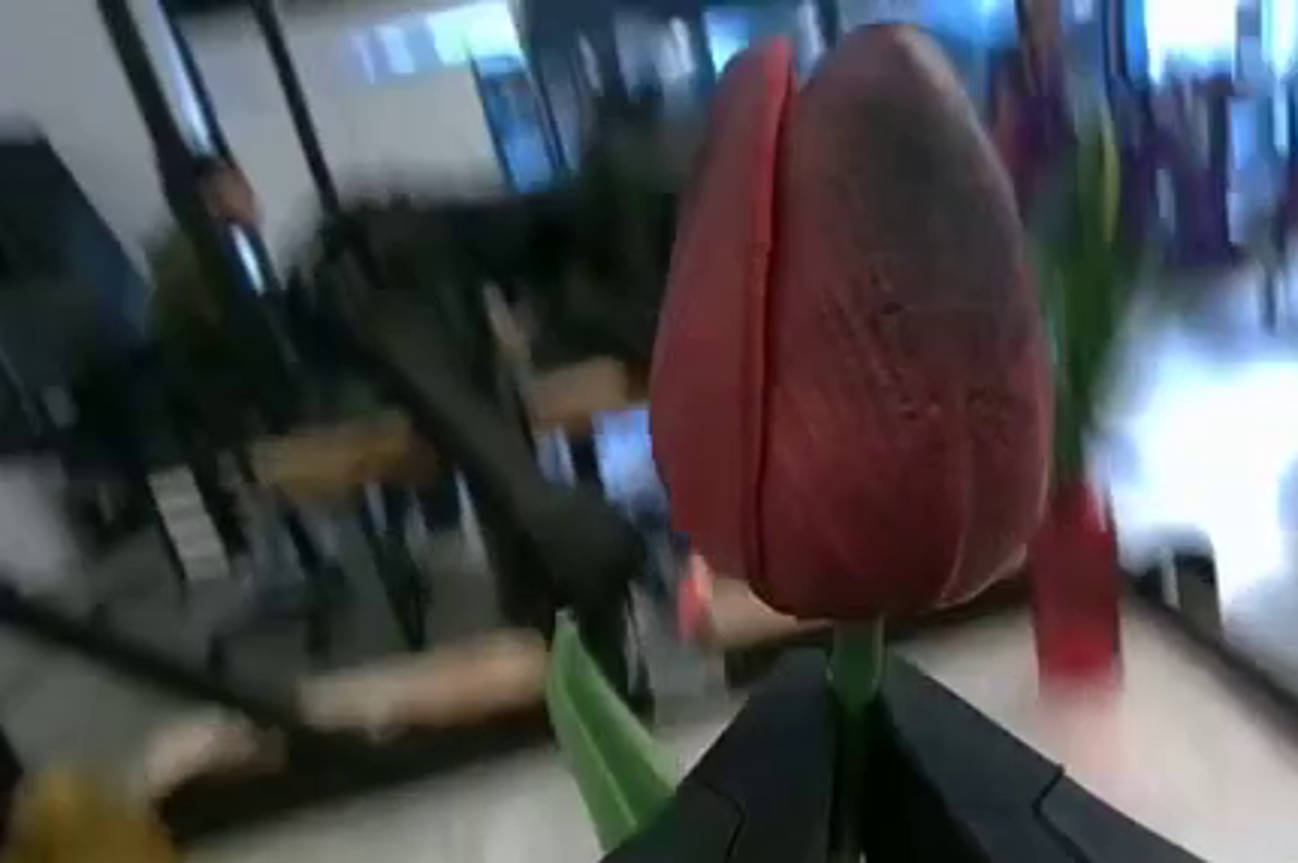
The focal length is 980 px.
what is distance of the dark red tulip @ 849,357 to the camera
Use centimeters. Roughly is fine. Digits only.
8
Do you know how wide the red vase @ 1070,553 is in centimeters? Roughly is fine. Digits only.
5
